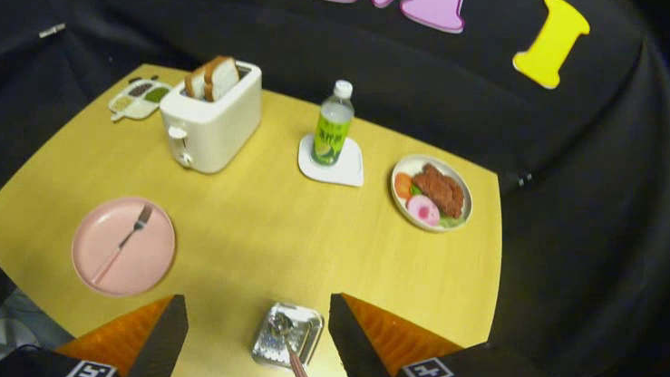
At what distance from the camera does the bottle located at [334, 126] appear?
522 millimetres.
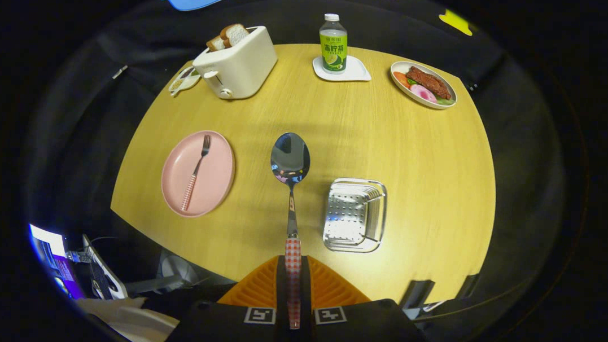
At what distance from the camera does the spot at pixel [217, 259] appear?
296 millimetres.
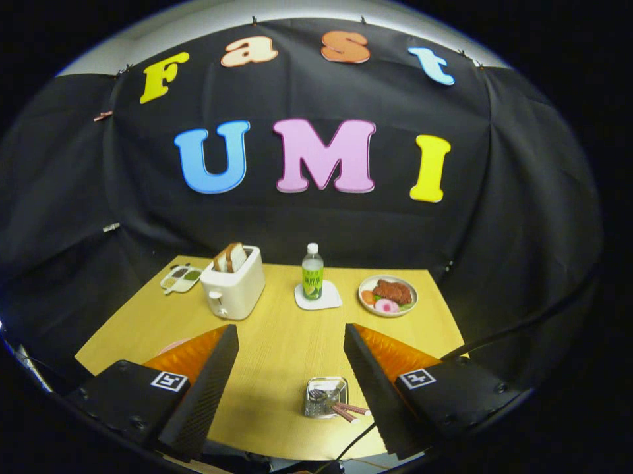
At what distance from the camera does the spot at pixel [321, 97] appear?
585 millimetres.
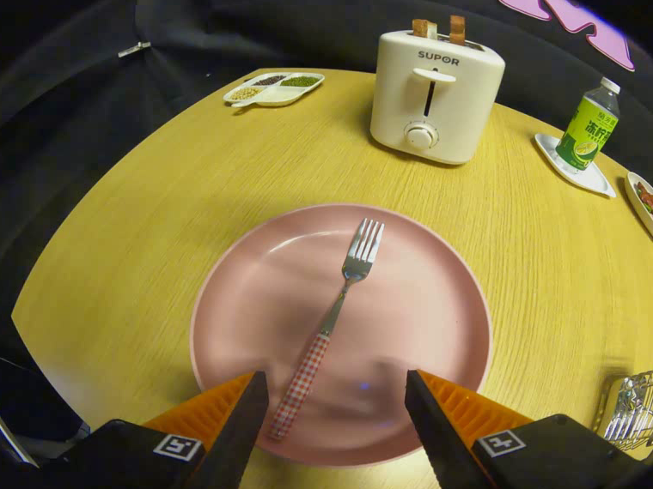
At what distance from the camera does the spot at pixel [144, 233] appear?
258 millimetres.
